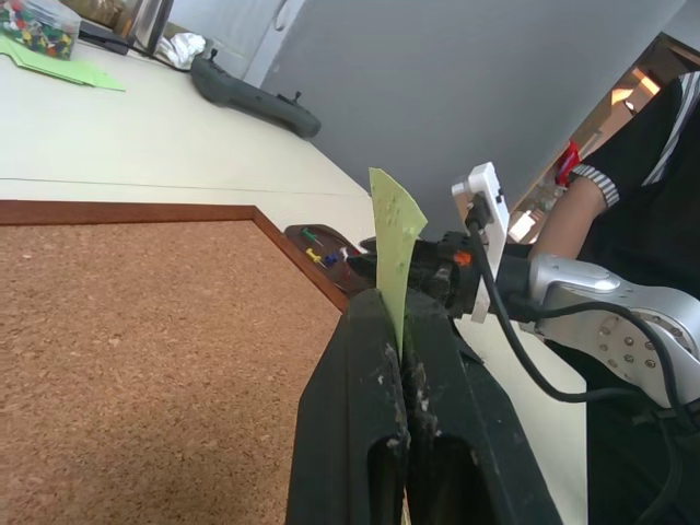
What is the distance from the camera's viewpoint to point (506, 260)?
0.33m

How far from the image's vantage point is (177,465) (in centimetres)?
15.8

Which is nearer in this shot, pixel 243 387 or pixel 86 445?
pixel 86 445

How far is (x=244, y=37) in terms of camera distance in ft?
2.31

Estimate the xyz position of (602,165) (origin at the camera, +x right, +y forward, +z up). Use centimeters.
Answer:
(43.0, 72.5, 17.4)

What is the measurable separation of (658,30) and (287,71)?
0.75 m

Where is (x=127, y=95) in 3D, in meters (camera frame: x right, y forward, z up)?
(-0.232, 0.438, 0.179)

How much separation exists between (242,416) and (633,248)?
2.324 feet

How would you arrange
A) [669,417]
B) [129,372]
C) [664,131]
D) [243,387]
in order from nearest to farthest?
[129,372]
[243,387]
[669,417]
[664,131]

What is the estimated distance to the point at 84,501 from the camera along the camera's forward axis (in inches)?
5.22

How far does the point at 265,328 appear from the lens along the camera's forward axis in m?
0.25

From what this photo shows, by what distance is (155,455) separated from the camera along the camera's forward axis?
15.6 cm

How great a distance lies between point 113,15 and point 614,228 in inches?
32.73

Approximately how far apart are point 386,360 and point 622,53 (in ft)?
3.49

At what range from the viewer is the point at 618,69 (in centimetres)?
87.8

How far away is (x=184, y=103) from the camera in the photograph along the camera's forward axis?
20.66 inches

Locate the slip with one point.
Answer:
(394,224)

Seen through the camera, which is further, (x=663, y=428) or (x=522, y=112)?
(x=522, y=112)
